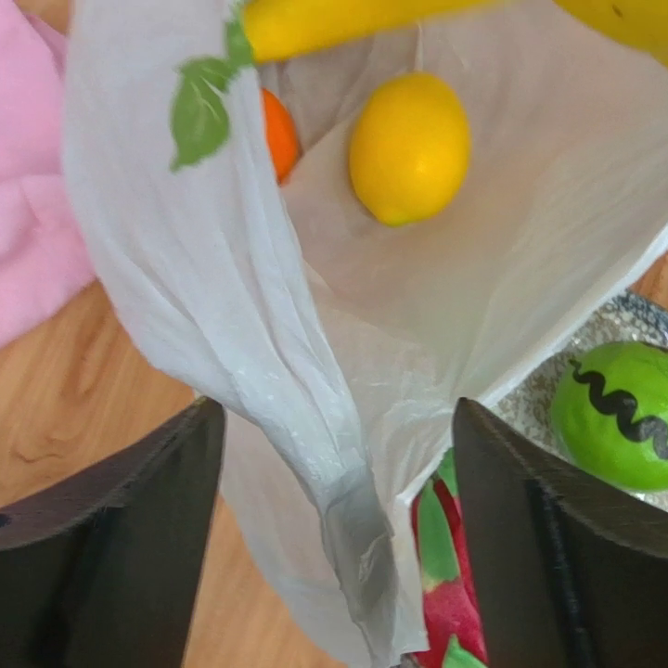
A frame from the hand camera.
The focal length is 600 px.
Using screen coordinates where y increases downward, is the dy needed to move a cursor from the dragon fruit near (450,599) to the lemon near (409,142) positive or negative?
Negative.
Imagine arms parked at each side of the frame. Which arm, right or left, would need to stretch less to reach the dragon fruit near (450,599)?
Right.
The dragon fruit near (450,599) would end up on which side, left or right, if the picture were turned through 360°?
Right.
